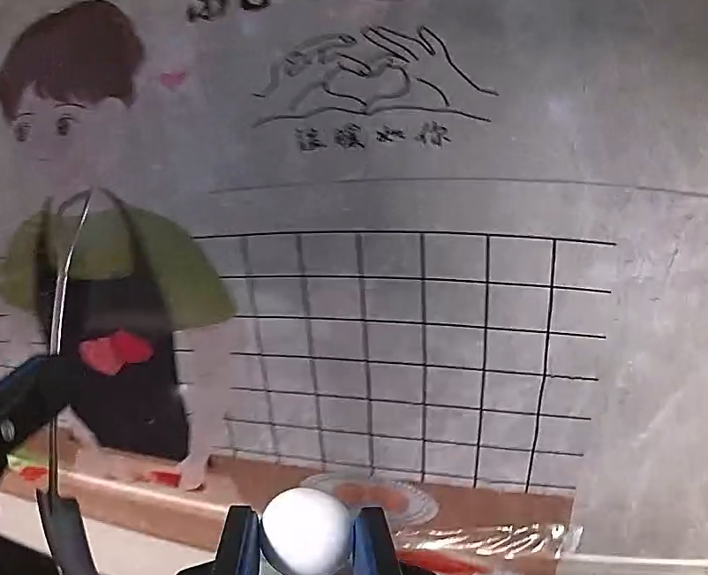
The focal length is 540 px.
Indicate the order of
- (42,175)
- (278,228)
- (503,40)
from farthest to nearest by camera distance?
(42,175) → (278,228) → (503,40)

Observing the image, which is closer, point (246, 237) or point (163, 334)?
point (246, 237)

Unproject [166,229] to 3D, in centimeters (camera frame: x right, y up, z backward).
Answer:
(-13.7, 4.6, -38.6)

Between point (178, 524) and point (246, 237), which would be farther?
point (178, 524)

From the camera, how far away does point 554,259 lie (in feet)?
1.042

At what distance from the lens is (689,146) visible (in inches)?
10.62

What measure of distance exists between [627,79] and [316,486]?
1.245ft

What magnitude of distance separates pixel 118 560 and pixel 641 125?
0.581 metres

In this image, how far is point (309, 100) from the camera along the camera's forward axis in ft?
1.072

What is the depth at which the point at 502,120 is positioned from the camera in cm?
30.0

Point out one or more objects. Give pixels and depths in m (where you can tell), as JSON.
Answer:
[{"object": "shovel spoon", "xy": [68, 537]}, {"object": "ball-topped metal spoon", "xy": [305, 535], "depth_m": 0.101}, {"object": "wall mural", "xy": [396, 180], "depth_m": 0.330}]

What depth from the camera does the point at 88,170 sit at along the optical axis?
386mm

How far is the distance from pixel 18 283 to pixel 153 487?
0.246 metres

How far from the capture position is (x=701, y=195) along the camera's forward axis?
276mm

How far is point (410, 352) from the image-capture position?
36.5cm

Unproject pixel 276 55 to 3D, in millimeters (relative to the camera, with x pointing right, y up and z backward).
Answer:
(-45, 149, -321)

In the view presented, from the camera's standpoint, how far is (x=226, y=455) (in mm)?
444

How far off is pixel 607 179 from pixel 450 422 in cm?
19.8
